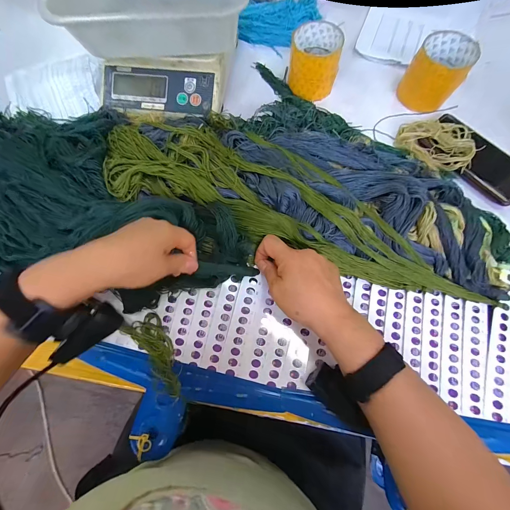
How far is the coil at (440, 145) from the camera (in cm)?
41.2
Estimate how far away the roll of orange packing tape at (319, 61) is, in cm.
44.5
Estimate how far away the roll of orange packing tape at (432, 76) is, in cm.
43.2
